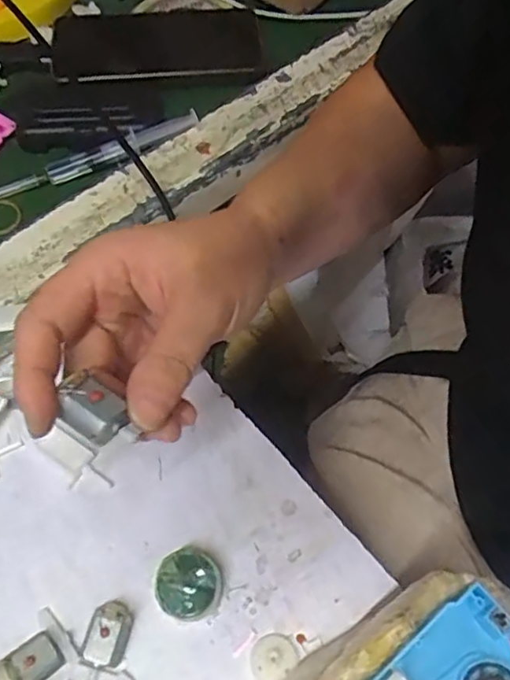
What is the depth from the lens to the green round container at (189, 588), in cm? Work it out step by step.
Edges: (189, 545), (189, 622)
Actual size across the view ≈ 4.0 cm
Apparent size = 622 − 545 = 77 px
Focal length ≈ 620 px
Depth = focal length × actual size ÷ apparent size = 620 × 4.0 ÷ 77 = 32.2 cm
